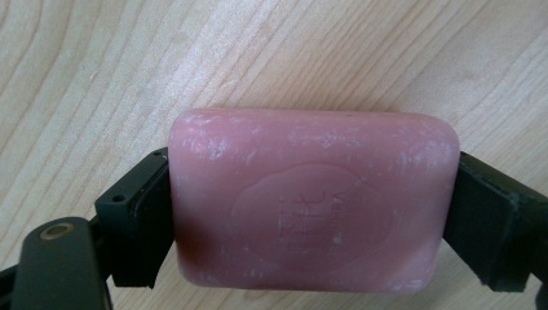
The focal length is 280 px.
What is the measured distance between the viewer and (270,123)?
0.068 m

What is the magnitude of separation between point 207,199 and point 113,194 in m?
0.022

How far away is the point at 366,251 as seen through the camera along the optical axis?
2.97 inches

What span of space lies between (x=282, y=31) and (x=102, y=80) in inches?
2.49

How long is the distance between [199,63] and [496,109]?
10.1cm

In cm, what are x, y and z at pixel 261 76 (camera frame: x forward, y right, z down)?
(9.3, -0.4, -2.6)

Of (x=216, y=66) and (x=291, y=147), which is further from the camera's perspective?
(x=216, y=66)

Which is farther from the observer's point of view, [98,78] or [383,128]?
[98,78]

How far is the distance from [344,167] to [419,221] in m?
0.026

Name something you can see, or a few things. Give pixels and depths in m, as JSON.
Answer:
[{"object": "pink soap", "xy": [313, 199], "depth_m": 0.071}, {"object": "desk", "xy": [272, 52], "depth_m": 0.091}]

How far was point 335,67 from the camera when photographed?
3.61 inches

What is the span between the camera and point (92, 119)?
9.9 centimetres

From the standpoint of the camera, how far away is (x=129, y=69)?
94 millimetres

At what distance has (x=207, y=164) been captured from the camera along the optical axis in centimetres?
6.9

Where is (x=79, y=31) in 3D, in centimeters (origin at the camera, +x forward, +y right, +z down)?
(9.1, -6.4, -4.1)

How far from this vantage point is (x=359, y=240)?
2.93 inches

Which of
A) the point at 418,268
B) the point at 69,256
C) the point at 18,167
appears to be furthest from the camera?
the point at 18,167

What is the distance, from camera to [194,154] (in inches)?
2.71
